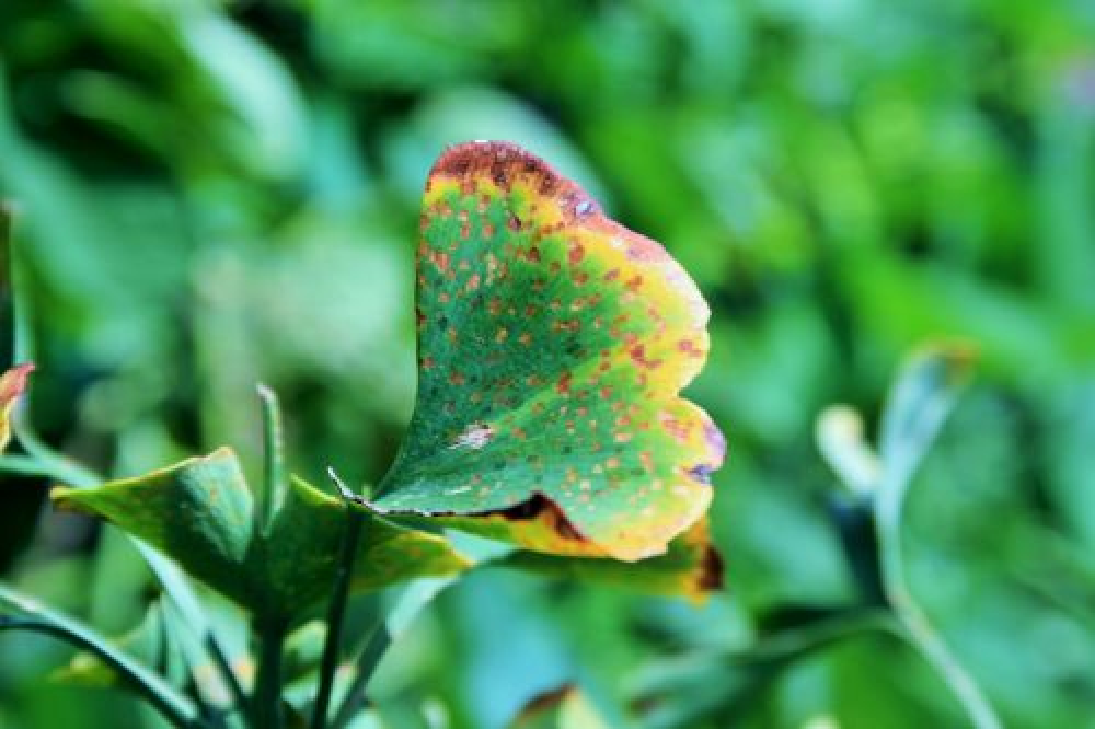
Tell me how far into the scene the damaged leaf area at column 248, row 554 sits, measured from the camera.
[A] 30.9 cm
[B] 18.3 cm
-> [A]
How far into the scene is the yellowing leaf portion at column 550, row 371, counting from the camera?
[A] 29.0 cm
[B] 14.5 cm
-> [A]
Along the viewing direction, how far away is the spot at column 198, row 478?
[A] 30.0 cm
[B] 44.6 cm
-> [A]
